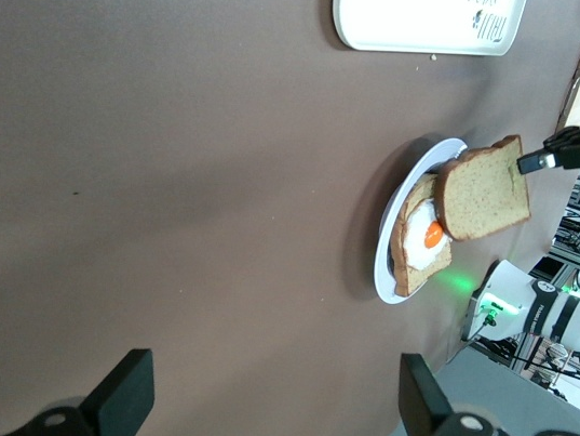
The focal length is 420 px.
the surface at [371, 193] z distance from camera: 46 centimeters.
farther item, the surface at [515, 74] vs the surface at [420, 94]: The surface at [515, 74].
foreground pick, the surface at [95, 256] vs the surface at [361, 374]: The surface at [95, 256].
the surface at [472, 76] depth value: 53 centimeters.
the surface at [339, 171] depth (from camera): 40 centimeters.
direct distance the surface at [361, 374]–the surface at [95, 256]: 48 centimeters.
